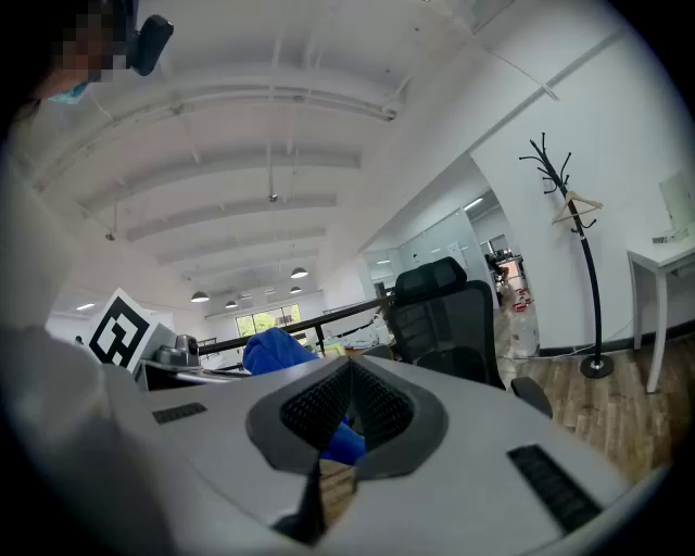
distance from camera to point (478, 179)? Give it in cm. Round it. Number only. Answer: 252
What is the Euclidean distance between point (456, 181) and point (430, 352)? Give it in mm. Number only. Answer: 3792
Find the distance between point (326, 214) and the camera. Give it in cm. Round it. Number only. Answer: 432
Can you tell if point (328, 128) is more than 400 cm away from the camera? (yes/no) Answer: No.
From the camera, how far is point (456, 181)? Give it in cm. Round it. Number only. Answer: 292
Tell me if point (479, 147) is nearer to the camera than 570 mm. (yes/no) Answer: No.
